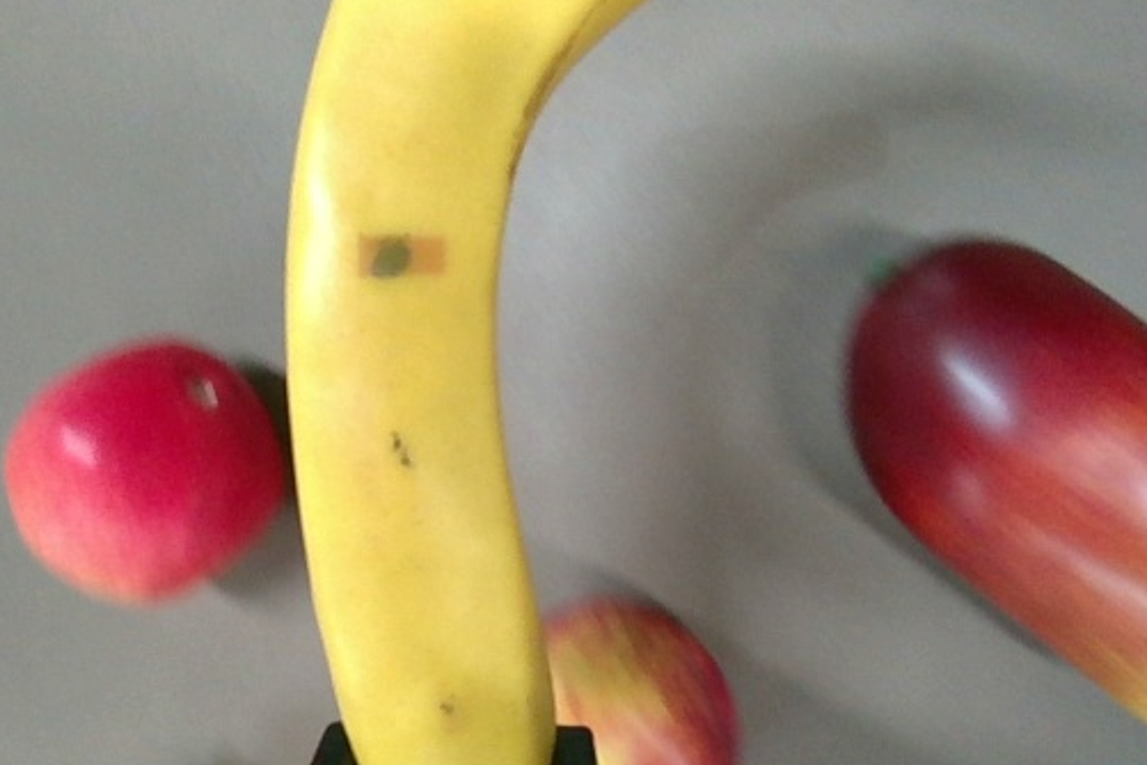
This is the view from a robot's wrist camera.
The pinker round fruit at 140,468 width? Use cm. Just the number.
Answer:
7.7
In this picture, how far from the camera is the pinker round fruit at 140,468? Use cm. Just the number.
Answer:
23.8
